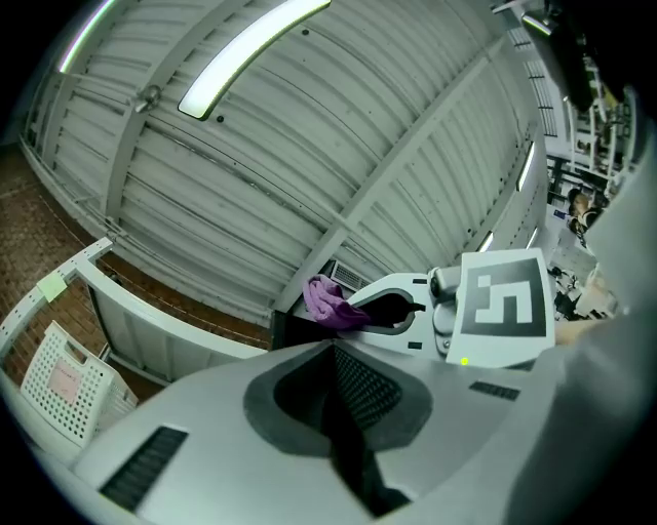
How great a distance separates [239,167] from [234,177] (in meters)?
0.090

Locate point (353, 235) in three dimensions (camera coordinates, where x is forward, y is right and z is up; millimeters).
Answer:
(1494, 248, 284)

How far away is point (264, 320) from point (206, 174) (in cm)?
133.5

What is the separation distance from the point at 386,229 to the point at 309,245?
2.677 ft

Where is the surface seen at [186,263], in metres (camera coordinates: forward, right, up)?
(1.196, -1.381, 0.011)

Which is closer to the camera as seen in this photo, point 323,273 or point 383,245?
point 323,273

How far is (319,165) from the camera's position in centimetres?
112.0

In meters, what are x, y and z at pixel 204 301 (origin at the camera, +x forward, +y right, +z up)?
(1.101, -1.056, -0.325)

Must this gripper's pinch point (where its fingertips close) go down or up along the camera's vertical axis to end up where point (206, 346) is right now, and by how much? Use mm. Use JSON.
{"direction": "down", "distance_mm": 179}

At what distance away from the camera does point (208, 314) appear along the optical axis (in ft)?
3.438

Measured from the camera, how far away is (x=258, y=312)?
4.176 ft

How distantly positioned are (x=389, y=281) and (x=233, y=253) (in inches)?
57.68

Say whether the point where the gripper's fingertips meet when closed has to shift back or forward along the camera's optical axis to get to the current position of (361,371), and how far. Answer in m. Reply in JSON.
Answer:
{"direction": "back", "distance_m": 0.036}

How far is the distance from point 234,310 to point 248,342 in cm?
31.1

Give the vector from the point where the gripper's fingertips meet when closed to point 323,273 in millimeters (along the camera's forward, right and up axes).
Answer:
(1262, -48, -28)

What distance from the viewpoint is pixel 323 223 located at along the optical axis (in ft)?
4.445

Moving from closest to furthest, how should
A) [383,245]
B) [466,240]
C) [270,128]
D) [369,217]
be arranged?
1. [270,128]
2. [369,217]
3. [383,245]
4. [466,240]

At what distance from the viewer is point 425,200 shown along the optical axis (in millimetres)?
1466

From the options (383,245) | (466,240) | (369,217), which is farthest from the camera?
(466,240)

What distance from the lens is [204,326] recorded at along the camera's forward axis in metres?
0.945

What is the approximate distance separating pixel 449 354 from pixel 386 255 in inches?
68.78

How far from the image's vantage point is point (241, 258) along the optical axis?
4.376 feet

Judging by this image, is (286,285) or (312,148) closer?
(312,148)

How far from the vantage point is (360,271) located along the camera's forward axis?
5.693 ft

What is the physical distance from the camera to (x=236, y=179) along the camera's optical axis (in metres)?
1.021

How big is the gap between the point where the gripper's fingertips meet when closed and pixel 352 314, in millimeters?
47

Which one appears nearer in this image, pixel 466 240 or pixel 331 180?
pixel 331 180
